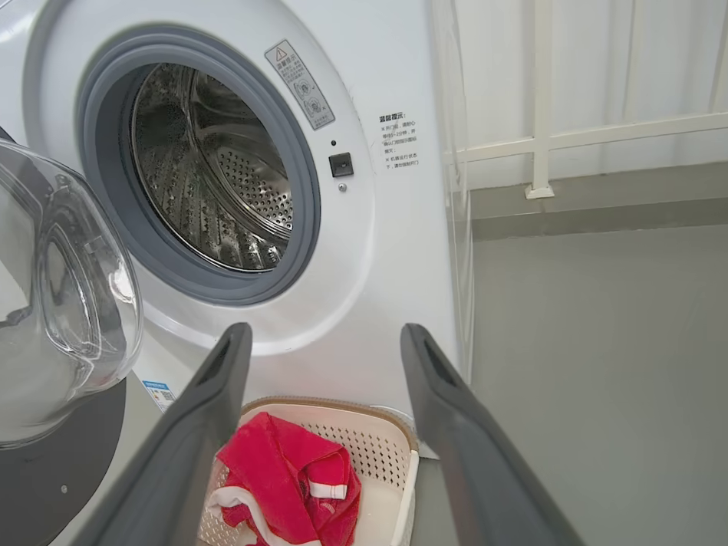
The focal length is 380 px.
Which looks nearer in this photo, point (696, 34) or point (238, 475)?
point (238, 475)

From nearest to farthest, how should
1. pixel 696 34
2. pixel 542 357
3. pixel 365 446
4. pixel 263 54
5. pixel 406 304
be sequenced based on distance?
1. pixel 263 54
2. pixel 406 304
3. pixel 365 446
4. pixel 542 357
5. pixel 696 34

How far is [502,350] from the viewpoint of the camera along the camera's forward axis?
76.9 centimetres

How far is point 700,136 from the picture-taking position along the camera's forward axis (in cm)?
111.6

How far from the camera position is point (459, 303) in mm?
428

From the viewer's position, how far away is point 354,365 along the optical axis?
502 mm

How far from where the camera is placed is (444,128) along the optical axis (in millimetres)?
348

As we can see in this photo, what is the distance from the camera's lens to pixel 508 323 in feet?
2.744

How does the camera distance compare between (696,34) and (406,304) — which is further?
(696,34)

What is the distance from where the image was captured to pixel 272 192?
747 millimetres

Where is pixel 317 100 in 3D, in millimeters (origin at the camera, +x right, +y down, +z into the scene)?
(-45, -163, 351)

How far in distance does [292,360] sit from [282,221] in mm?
348

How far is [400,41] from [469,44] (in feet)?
2.932

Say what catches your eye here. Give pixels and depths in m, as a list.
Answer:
- basket (325, 405): 0.540 m

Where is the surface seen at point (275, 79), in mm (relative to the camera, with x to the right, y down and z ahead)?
(-85, -185, 348)

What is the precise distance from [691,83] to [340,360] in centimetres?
116.4

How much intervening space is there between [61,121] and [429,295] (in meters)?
0.504

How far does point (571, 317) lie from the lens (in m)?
0.826
